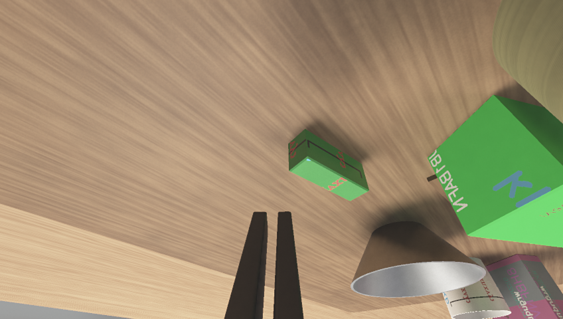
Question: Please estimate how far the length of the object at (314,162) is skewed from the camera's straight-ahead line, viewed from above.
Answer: 52 degrees.

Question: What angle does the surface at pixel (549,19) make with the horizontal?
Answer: 89 degrees.

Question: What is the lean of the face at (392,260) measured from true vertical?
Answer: 31 degrees.

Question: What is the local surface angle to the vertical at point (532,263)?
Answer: 0 degrees.

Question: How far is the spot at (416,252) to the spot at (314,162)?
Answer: 125mm.

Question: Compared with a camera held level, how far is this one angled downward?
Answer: 41 degrees.

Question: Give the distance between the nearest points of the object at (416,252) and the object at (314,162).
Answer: 71mm.

